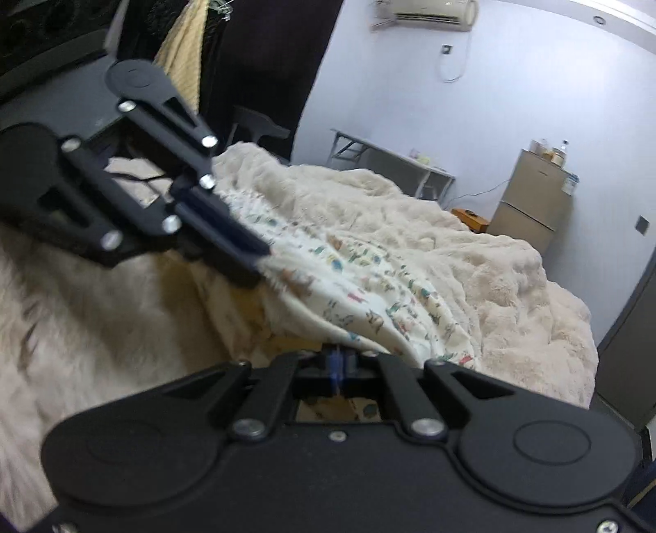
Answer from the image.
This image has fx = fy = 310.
[request] Estimate how far from the lens the blanket at pixel (471, 267) is. Use a full sentence.
[reply] The blanket at pixel (471, 267) is at a depth of 0.64 meters.
[request] Find an orange box. Give the pixel, then the depth in m.
[reply] (471, 217), 1.82 meters
[request] Find a small fridge and give the pixel.
[reply] (529, 197)
[request] Which would the camera see as farther away: point (330, 126) or point (203, 435)? Use a full sentence.
[reply] Seen from the camera, of point (330, 126) and point (203, 435) the further one is point (330, 126).
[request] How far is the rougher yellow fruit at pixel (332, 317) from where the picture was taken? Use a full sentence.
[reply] This image doesn't seem to have a rougher yellow fruit in it.
[request] Quick one: point (207, 433) or point (571, 110), which is farther out from the camera? Use a full sentence.
[reply] Seen from the camera, of point (571, 110) and point (207, 433) the further one is point (571, 110).
